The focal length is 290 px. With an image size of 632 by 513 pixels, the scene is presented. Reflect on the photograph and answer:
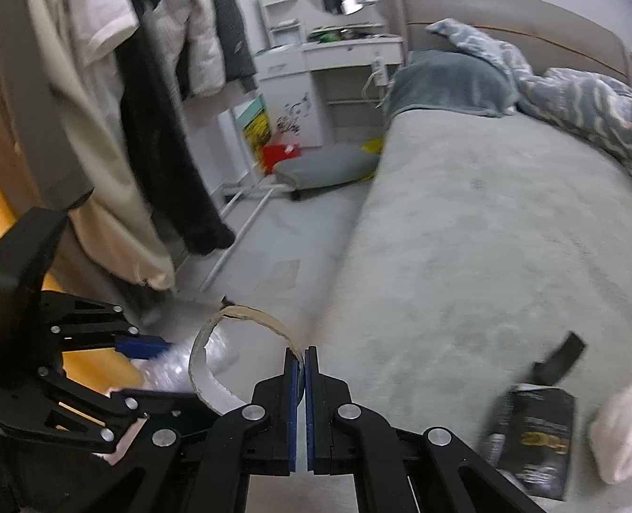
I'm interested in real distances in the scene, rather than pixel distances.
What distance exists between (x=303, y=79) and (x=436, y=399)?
5.071 ft

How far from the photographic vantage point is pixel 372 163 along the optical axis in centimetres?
131.5

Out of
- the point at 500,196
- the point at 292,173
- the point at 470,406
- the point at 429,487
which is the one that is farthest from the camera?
the point at 292,173

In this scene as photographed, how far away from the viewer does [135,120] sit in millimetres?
423

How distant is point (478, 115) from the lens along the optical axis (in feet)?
2.060

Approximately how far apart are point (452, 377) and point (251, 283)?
2.654 feet

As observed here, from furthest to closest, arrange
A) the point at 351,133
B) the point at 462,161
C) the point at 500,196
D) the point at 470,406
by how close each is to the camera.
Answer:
the point at 351,133 > the point at 462,161 > the point at 500,196 > the point at 470,406

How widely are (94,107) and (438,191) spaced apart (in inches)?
20.97

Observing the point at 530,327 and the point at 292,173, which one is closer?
the point at 530,327

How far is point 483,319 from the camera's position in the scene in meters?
0.194

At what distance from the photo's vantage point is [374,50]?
1.124m

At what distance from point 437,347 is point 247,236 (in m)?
1.015

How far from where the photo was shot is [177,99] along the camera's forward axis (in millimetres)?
512

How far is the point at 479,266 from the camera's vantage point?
0.237 metres

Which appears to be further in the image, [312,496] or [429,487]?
[312,496]

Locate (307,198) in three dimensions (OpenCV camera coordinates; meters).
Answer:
(-0.038, -0.261, 1.278)

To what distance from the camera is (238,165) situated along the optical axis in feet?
4.301

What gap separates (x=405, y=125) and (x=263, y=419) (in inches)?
26.98

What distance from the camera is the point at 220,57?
73.1 cm

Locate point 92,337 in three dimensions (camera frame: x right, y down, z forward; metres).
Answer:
(-0.155, 0.053, 0.152)

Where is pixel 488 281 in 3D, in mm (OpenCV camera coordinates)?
(151, 19, 221)

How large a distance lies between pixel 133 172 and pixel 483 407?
2.088 ft

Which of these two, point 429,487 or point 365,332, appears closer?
point 429,487
